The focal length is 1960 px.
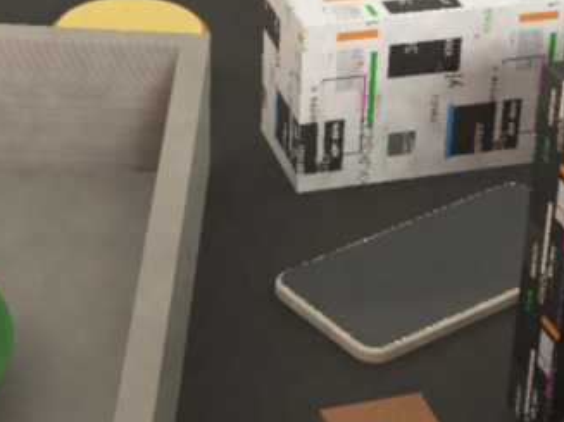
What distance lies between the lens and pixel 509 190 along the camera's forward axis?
97.0cm

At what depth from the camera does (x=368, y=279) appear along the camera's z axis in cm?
90.0

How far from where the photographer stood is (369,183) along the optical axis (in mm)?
988

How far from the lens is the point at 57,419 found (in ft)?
2.676

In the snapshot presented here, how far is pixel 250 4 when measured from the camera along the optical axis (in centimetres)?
115.6
